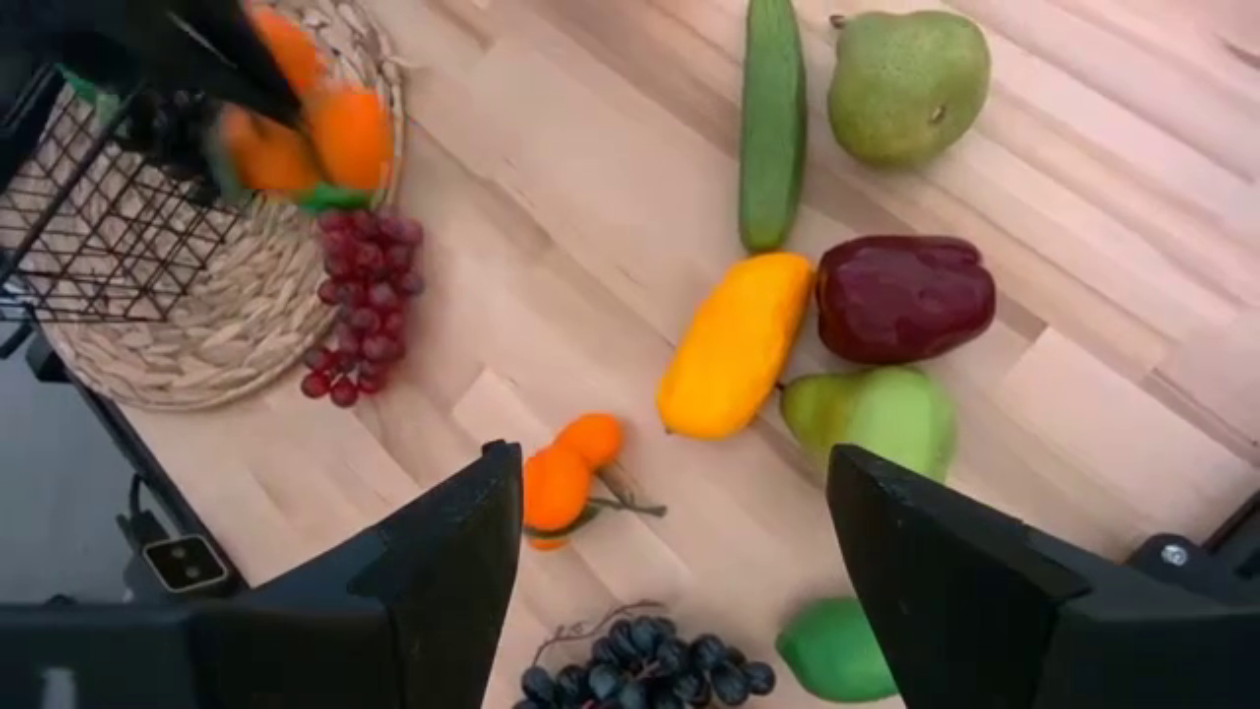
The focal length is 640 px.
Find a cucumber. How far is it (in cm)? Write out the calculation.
Position in the image: (772, 146)
Endpoints: (743, 125), (806, 127)
Size in the image = sqrt((806 - 743)**2 + (127 - 125)**2) = 63 px
Real size ~ 3.5 cm
Distance = focal length * real size / size in the image = 640 * 3.5 / 63 = 35.6 cm
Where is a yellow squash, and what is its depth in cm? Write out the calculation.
Position in the image: (715, 390)
Endpoints: (693, 435), (780, 252)
Size in the image = sqrt((780 - 693)**2 + (435 - 252)**2) = 203 px
Real size ~ 11.0 cm
Distance = focal length * real size / size in the image = 640 * 11.0 / 203 = 34.7 cm
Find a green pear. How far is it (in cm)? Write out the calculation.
Position in the image: (908, 95)
Endpoints: (831, 88), (987, 88)
Size in the image = 987 - 831 = 156 px
Real size ~ 7.5 cm
Distance = focal length * real size / size in the image = 640 * 7.5 / 156 = 30.8 cm
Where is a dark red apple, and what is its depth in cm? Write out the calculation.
Position in the image: (908, 292)
Endpoints: (818, 300), (995, 300)
Size in the image = 995 - 818 = 177 px
Real size ~ 8.2 cm
Distance = focal length * real size / size in the image = 640 * 8.2 / 177 = 29.6 cm
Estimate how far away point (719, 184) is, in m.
0.40
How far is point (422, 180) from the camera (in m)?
0.46
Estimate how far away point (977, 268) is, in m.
0.30
